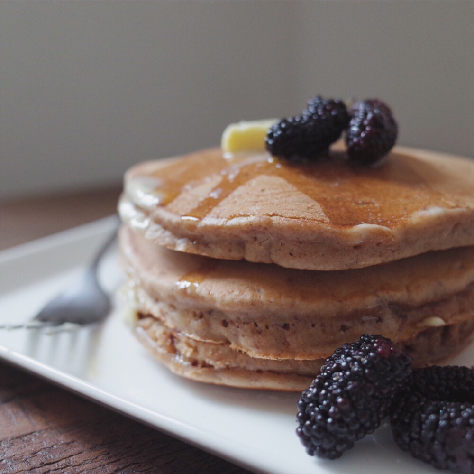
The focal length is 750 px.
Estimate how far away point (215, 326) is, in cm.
20.8
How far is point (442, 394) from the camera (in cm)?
18.2
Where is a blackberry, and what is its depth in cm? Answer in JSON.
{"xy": [350, 395], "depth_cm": 17.3}
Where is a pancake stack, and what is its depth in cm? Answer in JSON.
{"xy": [296, 261], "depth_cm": 19.7}
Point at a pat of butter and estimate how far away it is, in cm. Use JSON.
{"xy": [246, 135], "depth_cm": 25.2}
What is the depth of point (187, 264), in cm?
21.9
